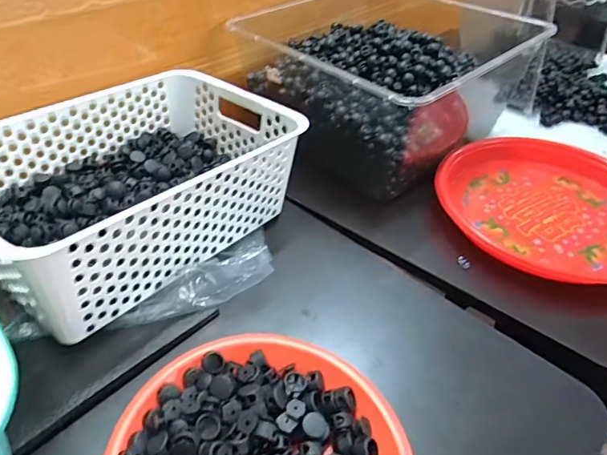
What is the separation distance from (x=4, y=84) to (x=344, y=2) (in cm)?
49.9

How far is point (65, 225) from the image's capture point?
38.4 cm

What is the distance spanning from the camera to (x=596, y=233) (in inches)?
20.62

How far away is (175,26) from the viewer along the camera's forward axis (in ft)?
1.744

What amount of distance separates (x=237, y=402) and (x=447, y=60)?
46.2 cm

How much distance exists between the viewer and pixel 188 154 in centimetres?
50.3

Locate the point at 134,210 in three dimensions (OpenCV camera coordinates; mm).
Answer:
(-125, -13, 328)

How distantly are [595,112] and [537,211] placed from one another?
263 millimetres

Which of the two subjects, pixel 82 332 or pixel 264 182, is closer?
pixel 82 332

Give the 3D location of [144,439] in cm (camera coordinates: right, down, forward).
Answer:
(-10.6, 14.2, 29.8)

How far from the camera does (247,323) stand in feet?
1.359

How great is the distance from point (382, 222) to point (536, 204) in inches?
7.07

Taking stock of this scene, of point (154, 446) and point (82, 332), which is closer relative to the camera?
point (154, 446)

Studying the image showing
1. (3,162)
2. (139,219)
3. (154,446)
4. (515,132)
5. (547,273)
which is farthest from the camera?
(515,132)

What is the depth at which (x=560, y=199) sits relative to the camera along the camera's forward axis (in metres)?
0.562

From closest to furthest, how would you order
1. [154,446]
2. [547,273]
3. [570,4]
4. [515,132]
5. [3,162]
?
[154,446], [3,162], [547,273], [515,132], [570,4]

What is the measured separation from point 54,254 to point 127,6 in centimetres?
31.6

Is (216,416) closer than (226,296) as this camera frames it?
Yes

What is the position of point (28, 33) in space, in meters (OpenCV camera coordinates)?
(-0.264, -0.186, 0.416)

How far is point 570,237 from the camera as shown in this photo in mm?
516

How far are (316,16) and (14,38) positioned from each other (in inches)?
17.09

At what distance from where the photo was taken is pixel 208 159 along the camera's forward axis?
0.522 m

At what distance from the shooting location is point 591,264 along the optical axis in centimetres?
49.0
